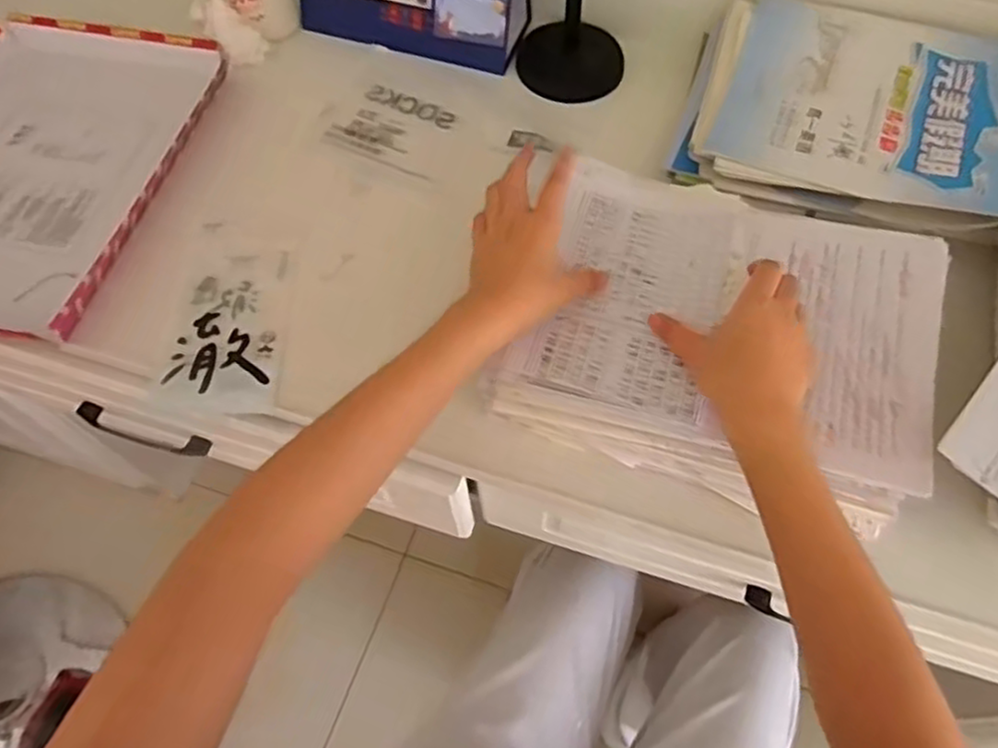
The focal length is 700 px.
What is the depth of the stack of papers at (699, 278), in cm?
52.6
